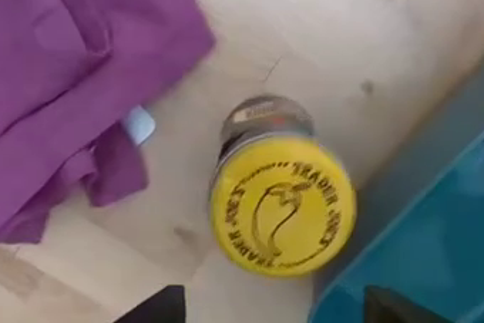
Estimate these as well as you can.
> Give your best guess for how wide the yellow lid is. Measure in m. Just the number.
0.048
